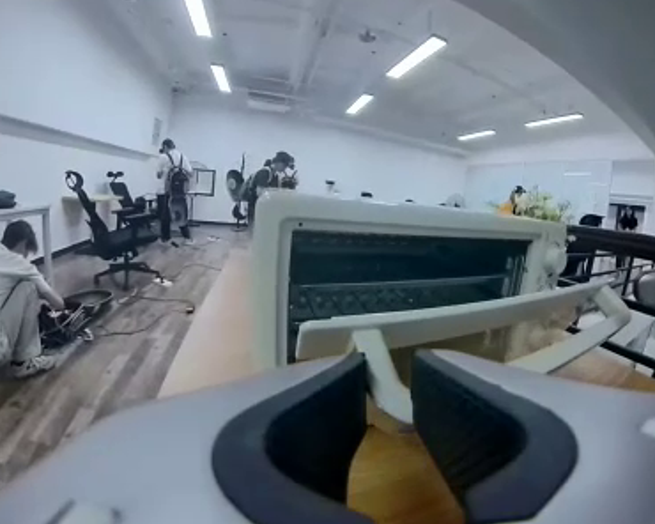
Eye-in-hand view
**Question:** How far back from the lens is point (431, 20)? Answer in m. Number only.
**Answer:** 2.43

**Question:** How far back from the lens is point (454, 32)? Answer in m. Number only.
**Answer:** 2.54

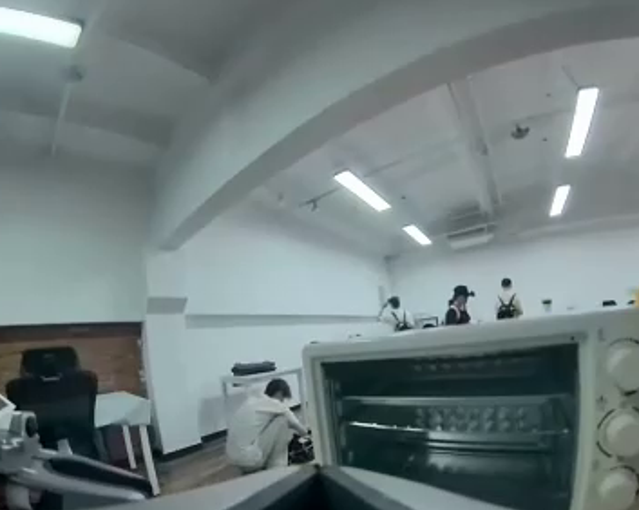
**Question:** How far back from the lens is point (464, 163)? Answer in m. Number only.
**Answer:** 3.92

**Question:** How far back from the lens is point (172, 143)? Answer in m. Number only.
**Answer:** 2.61

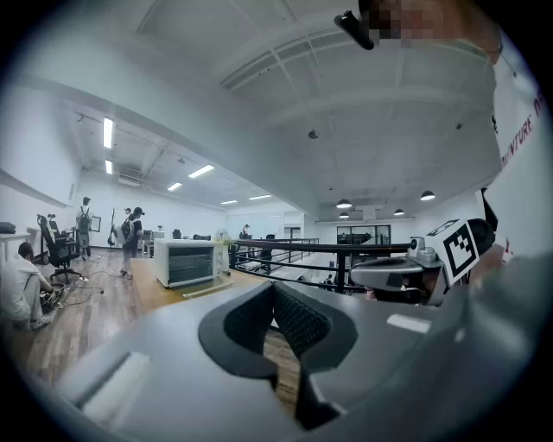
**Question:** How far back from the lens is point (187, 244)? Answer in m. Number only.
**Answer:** 0.68

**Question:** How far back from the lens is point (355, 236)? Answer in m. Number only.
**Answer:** 6.63

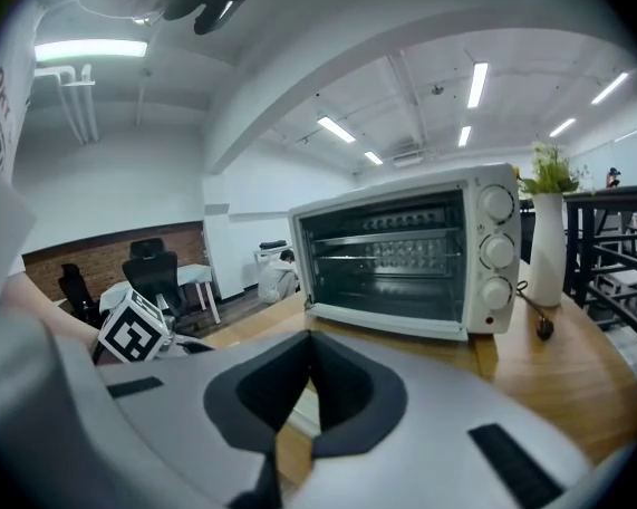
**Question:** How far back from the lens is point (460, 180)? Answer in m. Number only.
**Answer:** 0.17

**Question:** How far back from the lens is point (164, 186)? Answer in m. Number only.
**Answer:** 1.84

